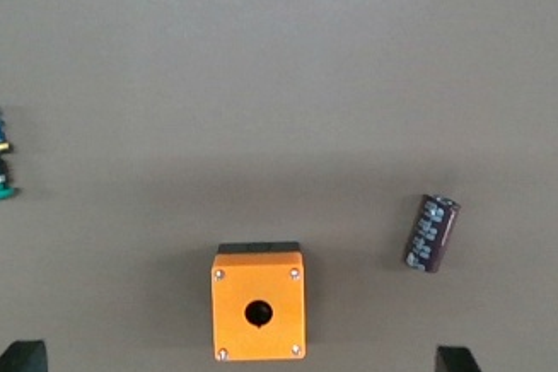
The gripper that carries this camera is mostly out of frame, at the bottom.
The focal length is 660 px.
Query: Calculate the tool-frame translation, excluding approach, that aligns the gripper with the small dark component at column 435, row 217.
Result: 13.5 centimeters to the right, 6.4 centimeters down
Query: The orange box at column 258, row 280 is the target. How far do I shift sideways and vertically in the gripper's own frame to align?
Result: 1.1 centimeters to the left, 10.3 centimeters down
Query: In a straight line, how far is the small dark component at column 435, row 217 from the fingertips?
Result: 40.6 centimeters
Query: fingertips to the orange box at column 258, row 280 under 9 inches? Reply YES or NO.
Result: NO
